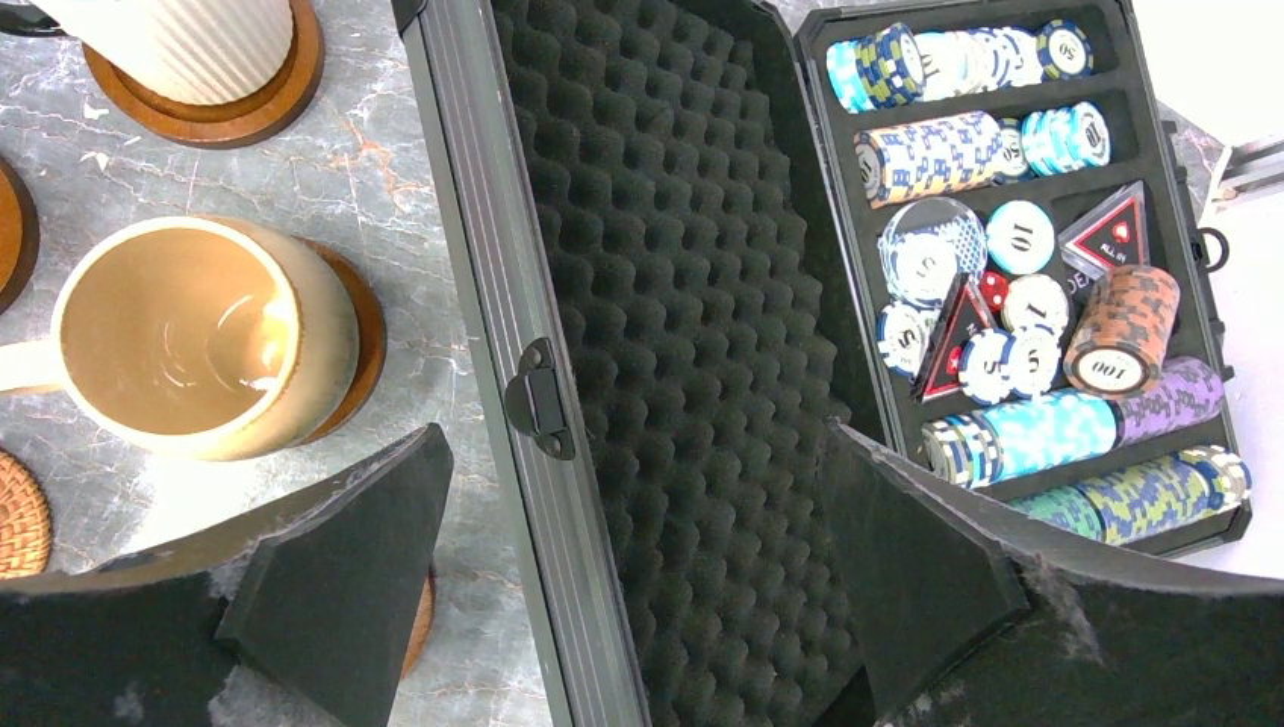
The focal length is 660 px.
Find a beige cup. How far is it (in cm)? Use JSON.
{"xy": [199, 352], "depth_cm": 29.6}
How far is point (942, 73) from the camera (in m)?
0.354
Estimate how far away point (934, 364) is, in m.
0.333
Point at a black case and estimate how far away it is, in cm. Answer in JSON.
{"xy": [577, 597], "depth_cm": 18.4}
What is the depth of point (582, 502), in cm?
17.7
